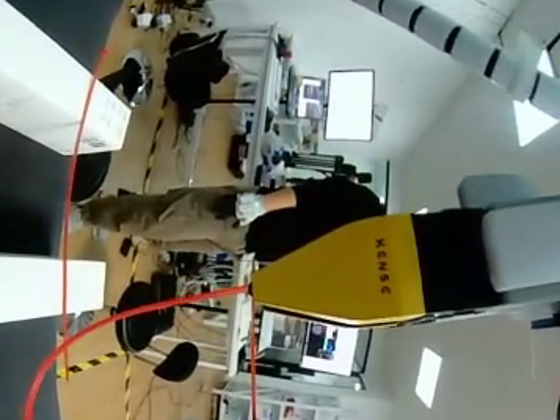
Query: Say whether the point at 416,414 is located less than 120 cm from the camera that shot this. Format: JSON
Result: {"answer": false}
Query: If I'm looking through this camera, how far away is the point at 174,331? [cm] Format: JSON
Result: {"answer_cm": 261.5}
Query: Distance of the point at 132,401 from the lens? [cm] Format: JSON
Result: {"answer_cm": 187.2}
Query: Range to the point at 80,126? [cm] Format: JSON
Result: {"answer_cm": 31.5}
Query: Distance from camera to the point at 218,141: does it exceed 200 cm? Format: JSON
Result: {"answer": true}
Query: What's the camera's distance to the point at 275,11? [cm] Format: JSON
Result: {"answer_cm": 267.4}
